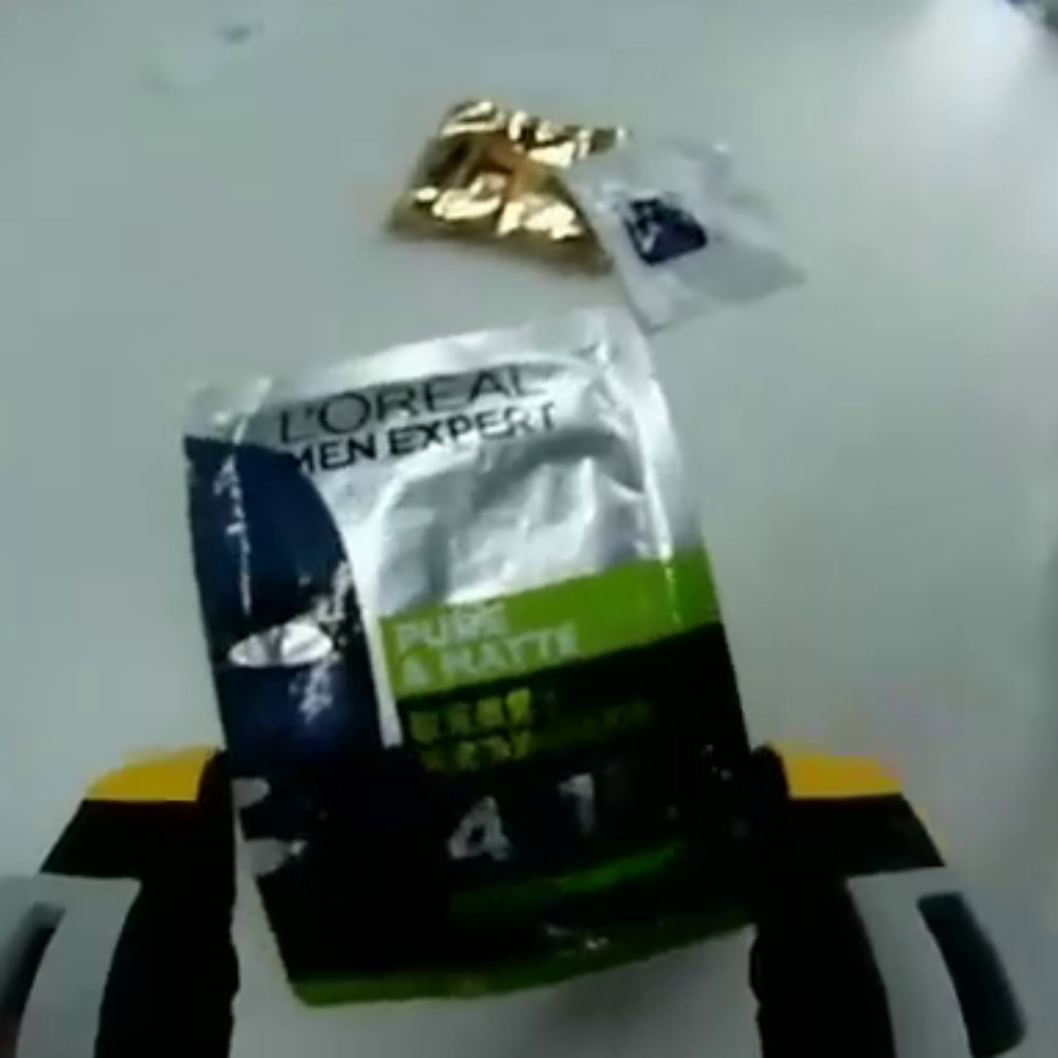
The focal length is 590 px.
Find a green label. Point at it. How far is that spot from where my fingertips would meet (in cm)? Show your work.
Where the fingertips would meet: pixel (478, 715), depth ≈ 12.4 cm
Green label: pixel (638, 602), depth ≈ 12.6 cm
Forward = object depth - fingertip depth = 12.6 - 12.4 = 0.2 cm
Right of the fingertips ≈ 3.5 cm
Down from the fingertips ≈ -2.5 cm
Distance = √(forward² + right² + down²) = √(0.2² + 3.5² + (-2.5)²) = 4.3 cm
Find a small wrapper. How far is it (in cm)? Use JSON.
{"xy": [486, 184], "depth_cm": 16.1}
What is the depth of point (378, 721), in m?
0.12
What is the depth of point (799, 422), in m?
0.14
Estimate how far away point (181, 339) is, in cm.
14.8
